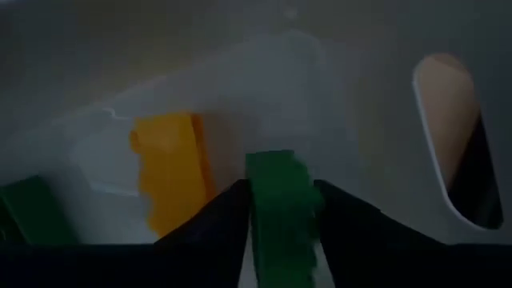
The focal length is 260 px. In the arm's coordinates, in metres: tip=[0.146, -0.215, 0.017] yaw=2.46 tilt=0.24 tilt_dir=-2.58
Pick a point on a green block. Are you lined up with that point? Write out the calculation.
Green block: pixel (280, 211)
Where the gripper would land: (283, 189)
Error right in the image ≈ -0.005 m
Error up in the image ≈ 0.000 m
Image right, in the arm's axes = (cos(yaw), sin(yaw)) = (cos(2.46), sin(2.46)) = (-0.777, 0.630)
Image up, in the arm's axes = (-sin(yaw), cos(yaw)) = (-0.630, -0.777)
Move = error right · image right + error up · image up = -0.005 · (-0.777, 0.630) + 0.000 · (-0.630, -0.777) = (0.004, -0.003) m
New position = tip + move = (0.146, -0.215) + (0.004, -0.003) = (0.150, -0.218) m
Length of the move = √(0.004² + (-0.003)²) = 0.005 m
Lined up (within 0.02 m)? 0.005 < 0.02, so yes
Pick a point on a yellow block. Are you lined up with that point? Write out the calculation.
Yellow block: pixel (170, 170)
Where the gripper would land: (283, 189)
Error right in the image ≈ -0.045 m
Error up in the image ≈ 0.010 m
Image right, in the arm's axes = (cos(yaw), sin(yaw)) = (cos(2.46), sin(2.46)) = (-0.777, 0.630)
Image up, in the arm's axes = (-sin(yaw), cos(yaw)) = (-0.630, -0.777)
Move = error right · image right + error up · image up = -0.045 · (-0.777, 0.630) + 0.010 · (-0.630, -0.777) = (0.029, -0.036) m
New position = tip + move = (0.146, -0.215) + (0.029, -0.036) = (0.175, -0.251) m
Length of the move = √(0.029² + (-0.036)²) = 0.046 m
Lined up (within 0.02 m)? 0.046 ≥ 0.02, so no
